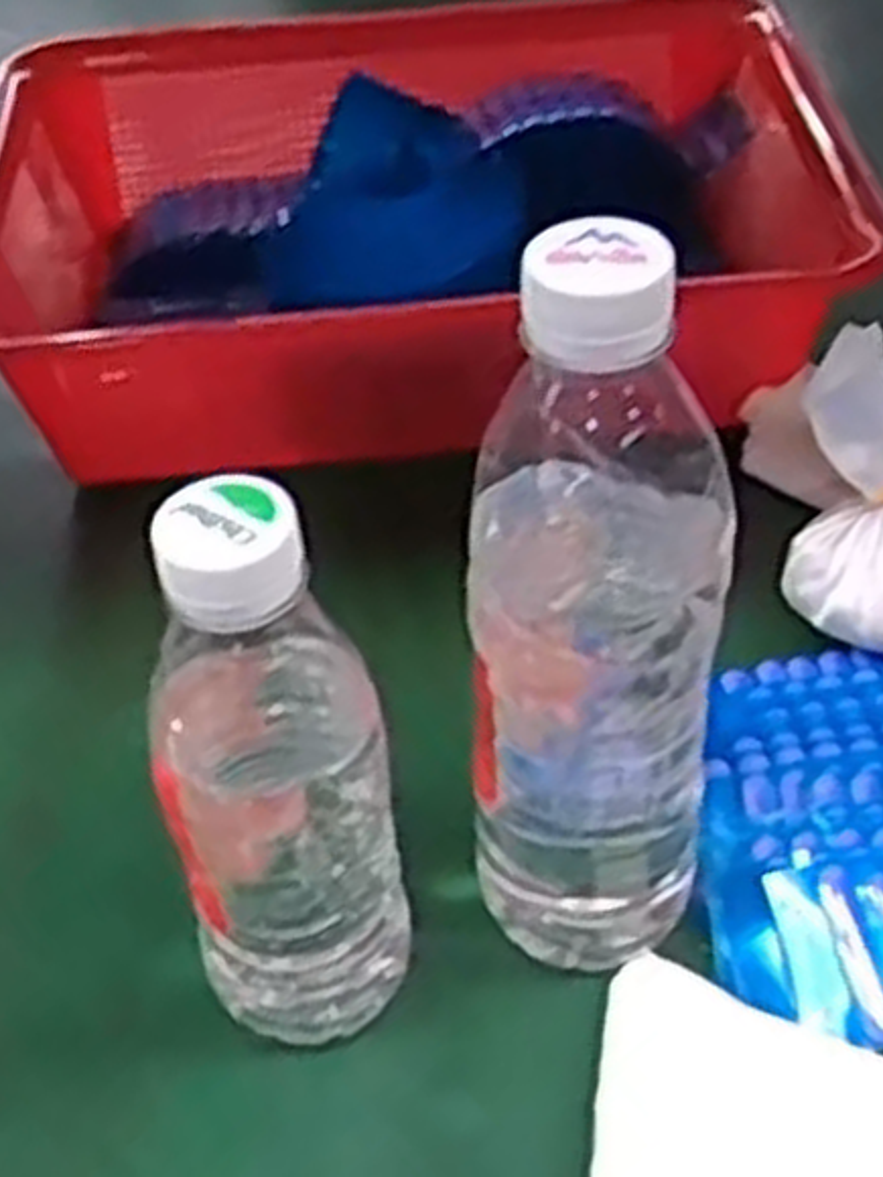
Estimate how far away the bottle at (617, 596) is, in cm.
41.1
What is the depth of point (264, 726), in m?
0.388
